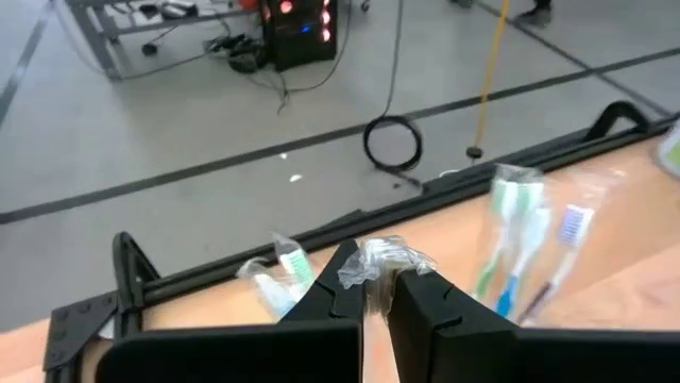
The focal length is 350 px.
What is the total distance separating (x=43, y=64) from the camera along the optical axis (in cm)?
235.1

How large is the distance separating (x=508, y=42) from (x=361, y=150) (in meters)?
1.734

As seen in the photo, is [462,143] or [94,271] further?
[462,143]

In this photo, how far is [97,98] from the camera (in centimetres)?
210.0

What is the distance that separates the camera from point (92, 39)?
2046 mm

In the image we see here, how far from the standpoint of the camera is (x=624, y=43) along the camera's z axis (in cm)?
263.3

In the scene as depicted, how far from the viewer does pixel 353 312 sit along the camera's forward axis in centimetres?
6.3

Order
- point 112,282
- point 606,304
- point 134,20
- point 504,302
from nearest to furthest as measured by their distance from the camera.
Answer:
point 504,302 → point 606,304 → point 112,282 → point 134,20

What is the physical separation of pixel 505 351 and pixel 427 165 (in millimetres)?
1755

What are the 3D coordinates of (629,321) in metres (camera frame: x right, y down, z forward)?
(0.307, 0.136, 0.365)

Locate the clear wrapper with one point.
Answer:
(374, 261)

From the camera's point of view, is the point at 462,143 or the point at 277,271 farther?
the point at 462,143

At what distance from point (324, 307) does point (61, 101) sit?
2704mm

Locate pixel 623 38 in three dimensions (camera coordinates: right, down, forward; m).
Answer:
(2.210, -1.228, 2.686)

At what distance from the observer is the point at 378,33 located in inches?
107.00

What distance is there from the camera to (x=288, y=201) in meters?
1.575

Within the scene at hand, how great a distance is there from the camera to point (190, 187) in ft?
5.337

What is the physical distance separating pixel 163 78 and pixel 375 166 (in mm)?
1584
